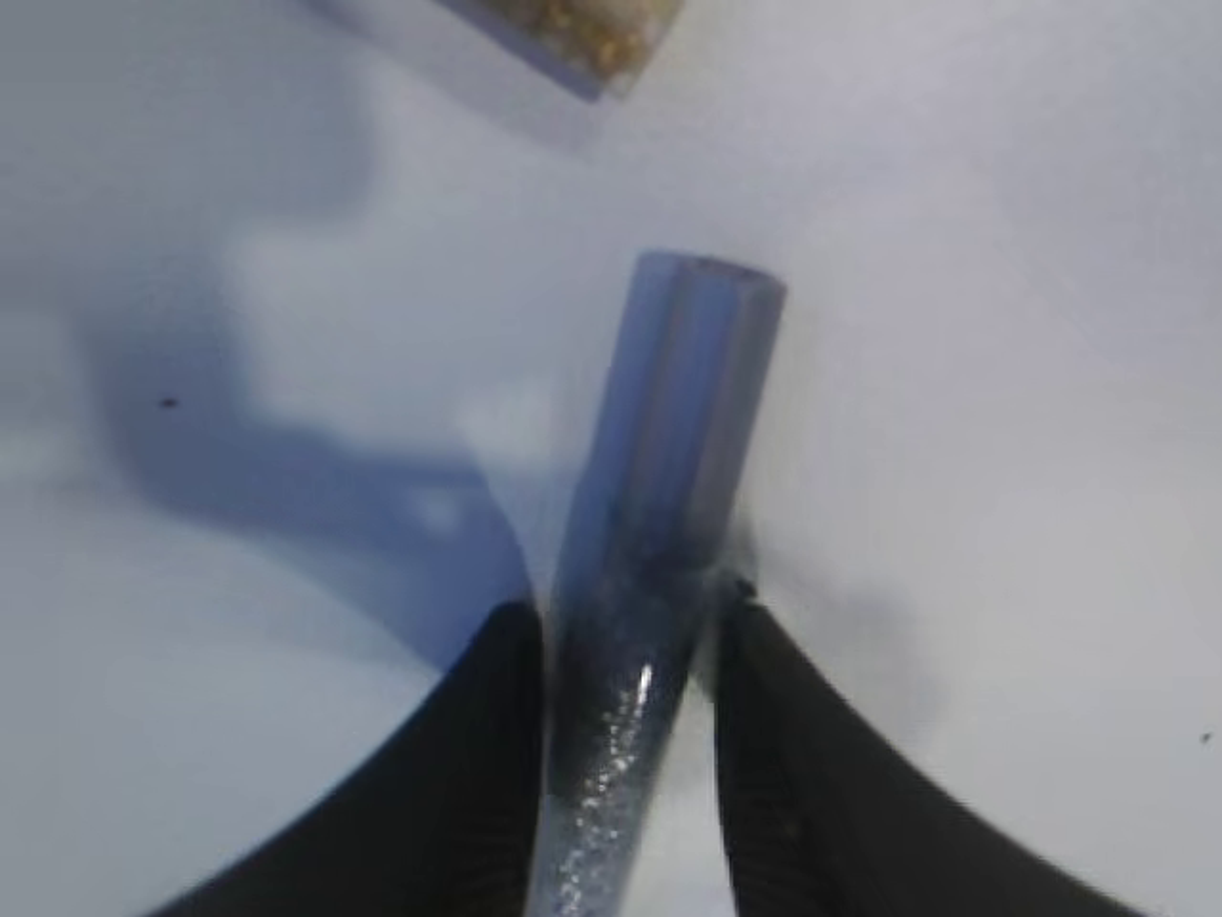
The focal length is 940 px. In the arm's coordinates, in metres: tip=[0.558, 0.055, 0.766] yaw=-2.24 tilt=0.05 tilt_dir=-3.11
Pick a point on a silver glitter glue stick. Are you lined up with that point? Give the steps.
Silver glitter glue stick: at (659, 554)
Where the gripper would land: (629, 673)
Gap right in the image: about 0.003 m
Gap up in the image: about 0.024 m
Image right, in the arm's axes = (cos(yaw), sin(yaw)) = (cos(-2.24), sin(-2.24)) = (-0.620, -0.784)
Image up, in the arm's axes = (-sin(yaw), cos(yaw)) = (0.784, -0.620)
Move = gap right * image right + gap up * image up = 0.003 * (-0.620, -0.784) + 0.024 * (0.784, -0.620) = (0.017, -0.017) m
New position = tip + move = (0.558, 0.055) + (0.017, -0.017) = (0.575, 0.038) m
Length of the move = sqrt(0.017^2 + (-0.017)^2) = 0.024 m
Lined up (within 0.02 m)? 0.024 >= 0.02, so no
